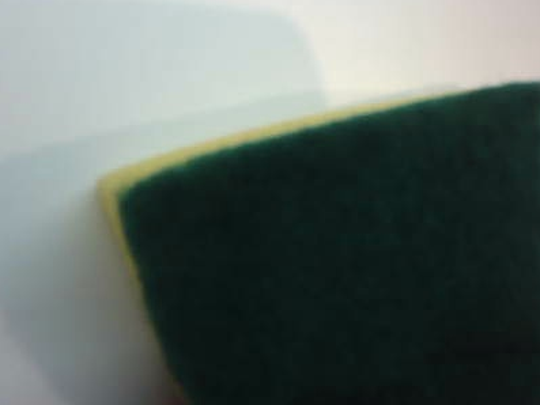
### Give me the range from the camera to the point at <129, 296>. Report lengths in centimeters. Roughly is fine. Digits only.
9

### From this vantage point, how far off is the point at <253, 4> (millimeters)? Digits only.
102

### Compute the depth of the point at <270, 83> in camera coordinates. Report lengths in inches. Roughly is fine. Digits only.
4

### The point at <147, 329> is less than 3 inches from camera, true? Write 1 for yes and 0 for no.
0

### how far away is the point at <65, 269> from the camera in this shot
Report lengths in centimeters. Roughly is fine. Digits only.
9

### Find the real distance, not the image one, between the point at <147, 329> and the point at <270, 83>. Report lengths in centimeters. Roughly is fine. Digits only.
4

